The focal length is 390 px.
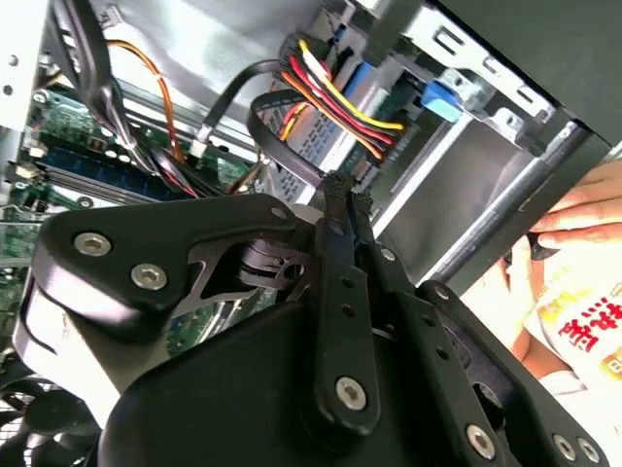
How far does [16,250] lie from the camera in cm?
30.7

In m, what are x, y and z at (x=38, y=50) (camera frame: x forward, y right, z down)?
(0.117, -0.083, -0.056)

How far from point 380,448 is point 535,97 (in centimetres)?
15.1

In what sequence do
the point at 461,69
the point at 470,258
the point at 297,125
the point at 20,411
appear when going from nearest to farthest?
the point at 461,69 → the point at 470,258 → the point at 297,125 → the point at 20,411

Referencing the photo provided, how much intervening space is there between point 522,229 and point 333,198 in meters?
0.113

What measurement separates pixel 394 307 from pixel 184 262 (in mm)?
53

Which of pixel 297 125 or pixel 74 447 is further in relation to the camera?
pixel 74 447

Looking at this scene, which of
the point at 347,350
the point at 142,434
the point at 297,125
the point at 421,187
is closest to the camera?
the point at 142,434

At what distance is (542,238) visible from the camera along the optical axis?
1.293ft

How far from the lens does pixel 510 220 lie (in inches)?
7.47

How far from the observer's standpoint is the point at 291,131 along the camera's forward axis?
0.242 metres

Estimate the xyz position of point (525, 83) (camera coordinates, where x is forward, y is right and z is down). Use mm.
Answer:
(150, 85, -58)

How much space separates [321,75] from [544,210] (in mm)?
128

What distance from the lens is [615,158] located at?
0.416m

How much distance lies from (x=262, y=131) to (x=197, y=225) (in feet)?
0.258

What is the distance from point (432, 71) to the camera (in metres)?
0.153

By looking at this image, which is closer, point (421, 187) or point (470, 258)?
point (470, 258)

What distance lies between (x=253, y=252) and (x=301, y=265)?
0.016 meters

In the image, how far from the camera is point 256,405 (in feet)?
0.203

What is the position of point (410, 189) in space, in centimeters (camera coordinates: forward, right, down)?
(18.9, 5.0, -2.1)

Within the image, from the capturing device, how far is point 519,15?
130 mm

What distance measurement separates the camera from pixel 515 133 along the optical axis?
177 mm

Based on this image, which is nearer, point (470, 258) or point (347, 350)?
point (347, 350)
